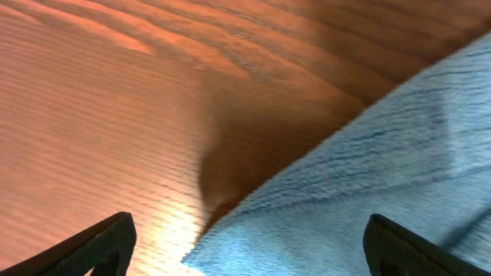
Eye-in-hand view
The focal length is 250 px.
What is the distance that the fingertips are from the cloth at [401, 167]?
3.8 inches
